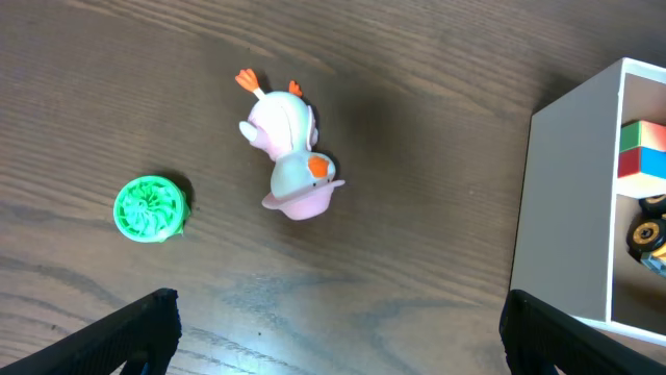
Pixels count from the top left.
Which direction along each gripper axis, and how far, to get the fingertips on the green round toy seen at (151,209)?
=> 5.5 in left, 2.2 in down and 6.0 in forward
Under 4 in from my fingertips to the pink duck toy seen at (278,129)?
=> no
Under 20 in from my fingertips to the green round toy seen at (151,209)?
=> yes
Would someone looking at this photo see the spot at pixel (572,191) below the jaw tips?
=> no
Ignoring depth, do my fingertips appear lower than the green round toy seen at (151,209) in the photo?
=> yes
